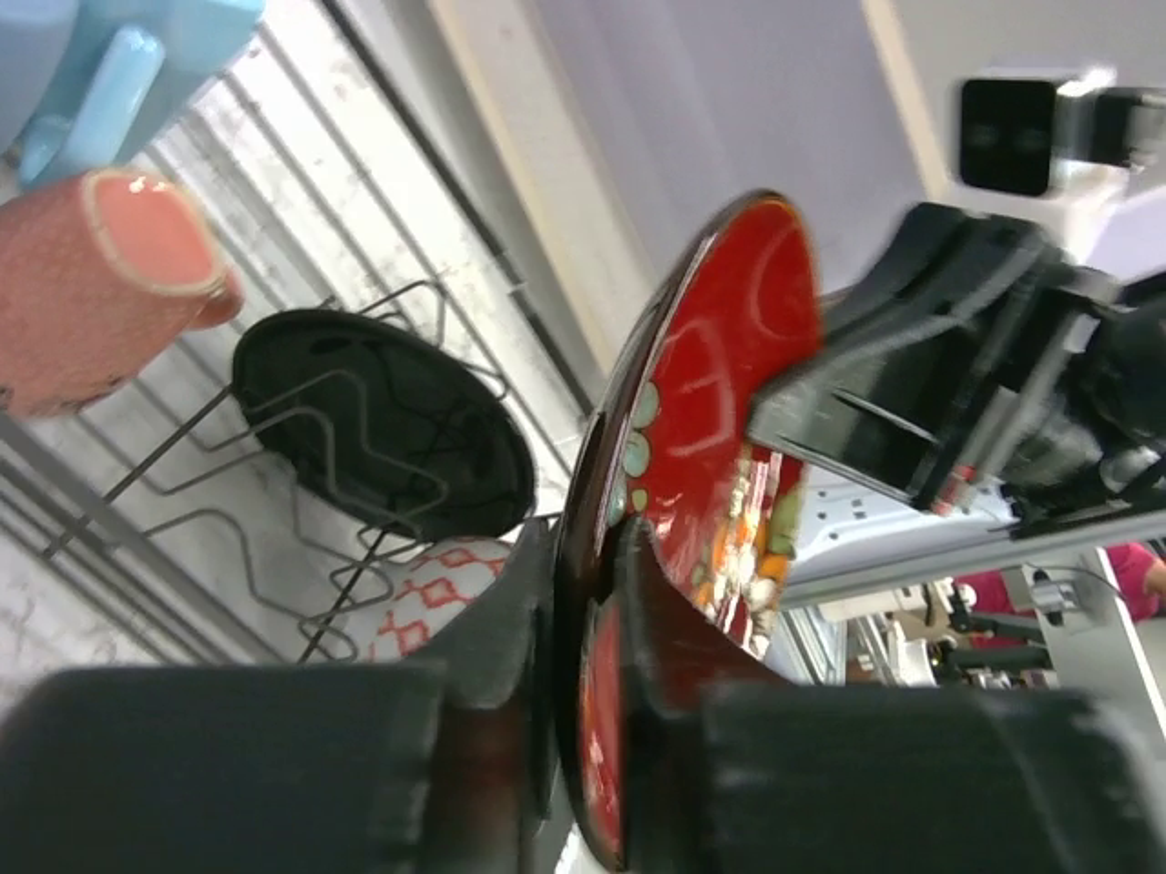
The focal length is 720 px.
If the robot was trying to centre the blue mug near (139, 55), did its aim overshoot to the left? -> no
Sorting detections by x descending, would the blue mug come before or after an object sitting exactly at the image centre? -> after
